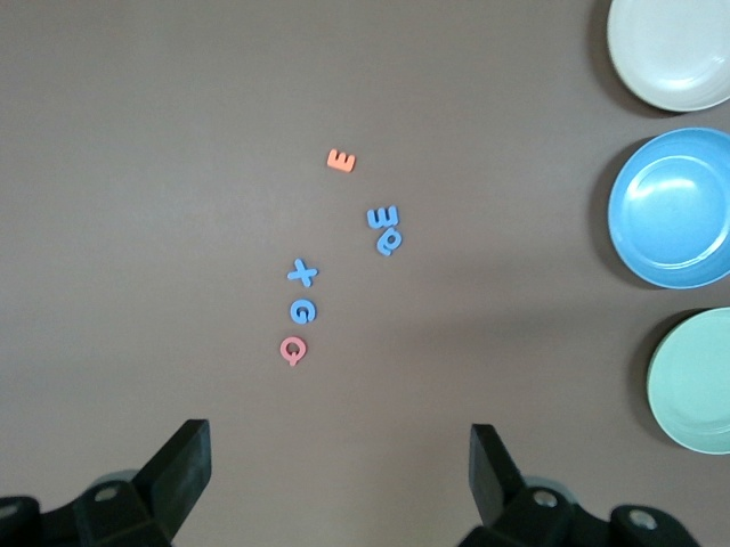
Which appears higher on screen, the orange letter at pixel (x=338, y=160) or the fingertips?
the orange letter at pixel (x=338, y=160)
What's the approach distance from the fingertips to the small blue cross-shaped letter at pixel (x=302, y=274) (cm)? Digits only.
40.8
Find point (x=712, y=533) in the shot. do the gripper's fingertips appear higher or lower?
higher
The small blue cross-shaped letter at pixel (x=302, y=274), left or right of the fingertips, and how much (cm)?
left: 7.5
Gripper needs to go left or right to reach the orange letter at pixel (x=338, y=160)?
left
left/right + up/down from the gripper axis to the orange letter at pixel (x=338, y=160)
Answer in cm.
left: 2.8 / up: 17.5
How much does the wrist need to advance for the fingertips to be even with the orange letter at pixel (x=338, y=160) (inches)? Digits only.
15.9
